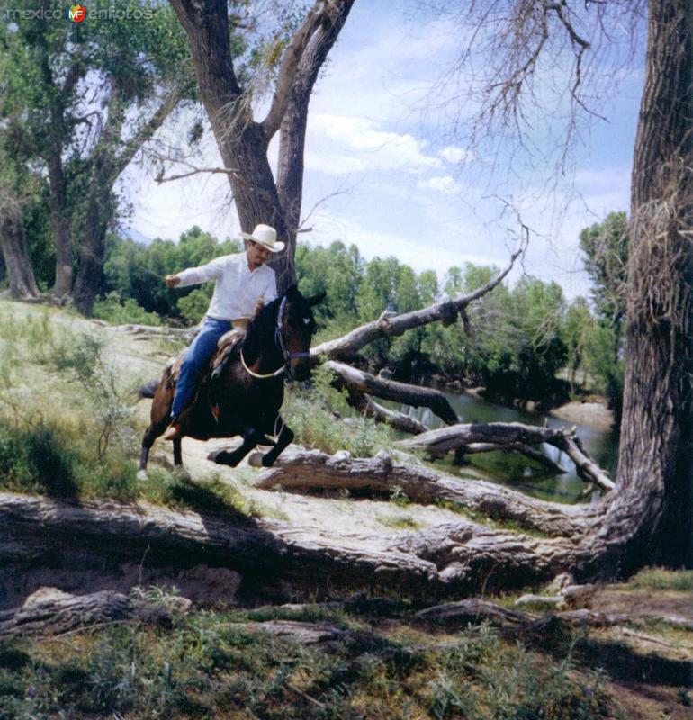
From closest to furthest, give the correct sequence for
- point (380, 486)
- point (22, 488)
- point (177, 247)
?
point (22, 488)
point (380, 486)
point (177, 247)

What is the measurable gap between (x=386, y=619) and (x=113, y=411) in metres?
3.68

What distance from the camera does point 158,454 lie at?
869 centimetres

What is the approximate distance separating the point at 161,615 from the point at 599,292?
6.34 m

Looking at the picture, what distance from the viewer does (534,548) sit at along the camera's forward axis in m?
8.32

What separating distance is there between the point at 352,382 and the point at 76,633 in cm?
1056

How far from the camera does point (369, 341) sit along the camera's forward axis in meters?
15.0

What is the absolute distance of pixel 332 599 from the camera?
21.1 ft

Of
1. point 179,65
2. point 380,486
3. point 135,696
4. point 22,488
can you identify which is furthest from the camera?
point 179,65

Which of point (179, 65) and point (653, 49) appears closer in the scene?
point (653, 49)

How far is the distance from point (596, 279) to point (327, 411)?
19.0 feet

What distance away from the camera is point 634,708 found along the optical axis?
432 cm

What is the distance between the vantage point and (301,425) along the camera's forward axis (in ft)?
37.2

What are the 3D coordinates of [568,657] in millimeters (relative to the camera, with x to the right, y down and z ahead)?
(1410, 1891, 4391)

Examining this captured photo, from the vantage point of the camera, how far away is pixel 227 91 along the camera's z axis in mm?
10938

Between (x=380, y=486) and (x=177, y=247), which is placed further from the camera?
(x=177, y=247)

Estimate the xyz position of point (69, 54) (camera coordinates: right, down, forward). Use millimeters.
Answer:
(-5166, -5703, 12891)

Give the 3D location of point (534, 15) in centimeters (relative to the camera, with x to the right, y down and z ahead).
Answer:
(202, -371, 745)

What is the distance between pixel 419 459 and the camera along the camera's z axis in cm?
1260

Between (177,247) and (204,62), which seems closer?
(204,62)

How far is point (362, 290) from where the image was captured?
19.3 meters

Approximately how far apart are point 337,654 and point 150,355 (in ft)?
32.6

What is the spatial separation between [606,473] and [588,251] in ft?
26.4
